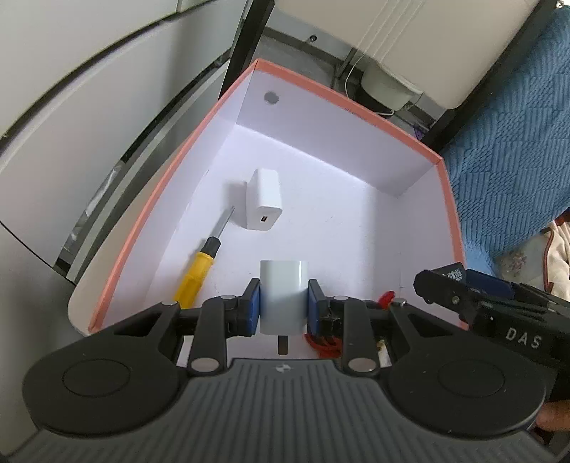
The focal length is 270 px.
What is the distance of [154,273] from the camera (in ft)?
0.787

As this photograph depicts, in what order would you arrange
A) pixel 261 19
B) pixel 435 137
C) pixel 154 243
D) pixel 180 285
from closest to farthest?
pixel 154 243 → pixel 180 285 → pixel 261 19 → pixel 435 137

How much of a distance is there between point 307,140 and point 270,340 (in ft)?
0.924

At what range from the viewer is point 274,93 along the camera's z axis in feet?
1.097

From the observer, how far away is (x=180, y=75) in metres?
0.448

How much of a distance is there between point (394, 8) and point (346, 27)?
72mm

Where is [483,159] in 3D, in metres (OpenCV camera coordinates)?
(0.322, -0.111, 0.345)

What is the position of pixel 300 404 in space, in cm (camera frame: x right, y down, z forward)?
(0.3, 3.8, 4.9)

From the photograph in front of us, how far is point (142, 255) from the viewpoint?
18.4 cm

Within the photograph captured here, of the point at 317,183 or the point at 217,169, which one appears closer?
the point at 217,169

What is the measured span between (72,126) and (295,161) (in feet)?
1.034

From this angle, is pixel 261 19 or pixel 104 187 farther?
pixel 104 187

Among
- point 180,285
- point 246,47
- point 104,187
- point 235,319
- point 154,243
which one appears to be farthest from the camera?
point 104,187

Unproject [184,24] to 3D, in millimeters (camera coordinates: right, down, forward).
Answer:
(-171, -337, 328)

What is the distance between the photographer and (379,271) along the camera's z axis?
1.187ft

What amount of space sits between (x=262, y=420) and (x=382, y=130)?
0.372m

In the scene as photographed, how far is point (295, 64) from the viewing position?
1.373 m

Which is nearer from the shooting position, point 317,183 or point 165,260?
point 165,260

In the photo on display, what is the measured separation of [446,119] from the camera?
1.078ft

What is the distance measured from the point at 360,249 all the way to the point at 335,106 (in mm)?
199

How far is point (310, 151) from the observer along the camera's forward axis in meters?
0.408

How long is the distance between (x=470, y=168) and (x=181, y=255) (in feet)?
1.458

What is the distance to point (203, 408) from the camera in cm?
4.6
